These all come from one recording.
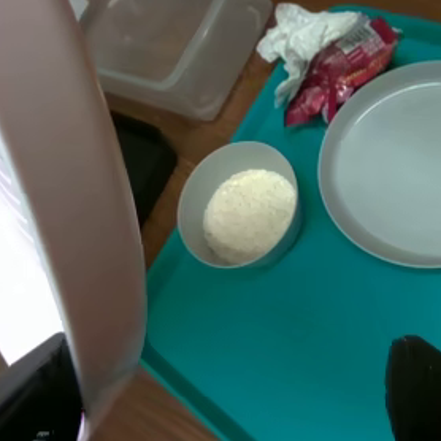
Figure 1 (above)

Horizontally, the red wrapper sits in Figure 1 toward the right.
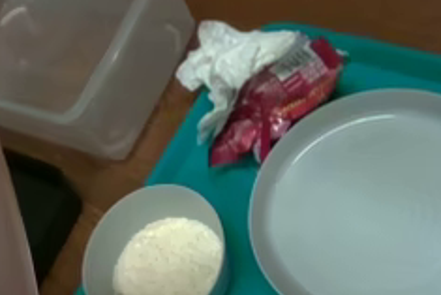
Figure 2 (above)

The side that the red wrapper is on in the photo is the right.
